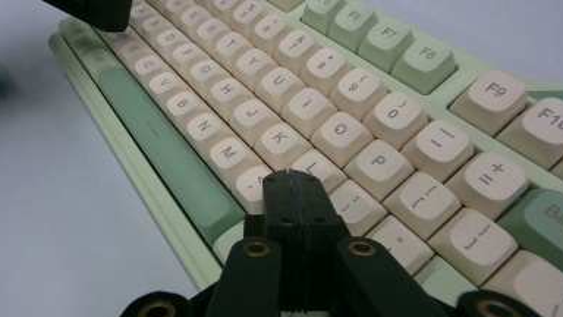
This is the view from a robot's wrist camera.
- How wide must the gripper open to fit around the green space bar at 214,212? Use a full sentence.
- Width-wise, the green space bar at 214,212 comes in at 1.7 centimeters.
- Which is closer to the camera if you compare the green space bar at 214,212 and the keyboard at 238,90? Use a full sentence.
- Between the green space bar at 214,212 and the keyboard at 238,90, the lens is nearest to the green space bar.
